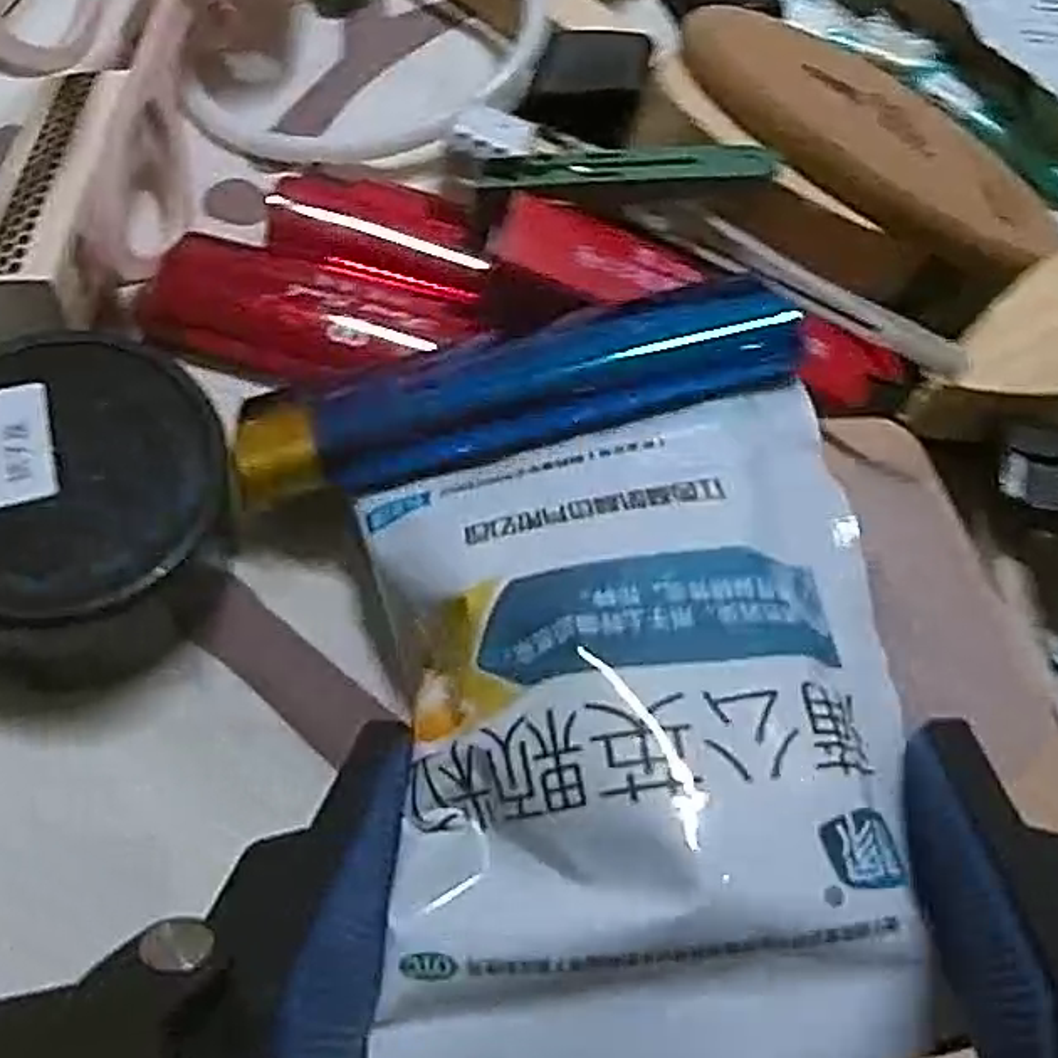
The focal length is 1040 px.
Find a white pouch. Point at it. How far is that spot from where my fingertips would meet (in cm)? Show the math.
Where the fingertips would meet: pixel (654, 753), depth: about 13.1 cm
White pouch: pixel (627, 674), depth: about 10.8 cm
Forward = object depth - fingertip depth = 10.8 - 13.1 = -2.3 cm
Right of the fingertips: about -0.3 cm
Down from the fingertips: about -1.5 cm
Distance = sqrt(forward^2 + right^2 + down^2) = sqrt((-2.3)^2 + (-0.3)^2 + (-1.5)^2) = 2.8 cm
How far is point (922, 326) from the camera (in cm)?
18.8
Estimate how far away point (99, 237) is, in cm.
14.3
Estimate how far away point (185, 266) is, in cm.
15.3
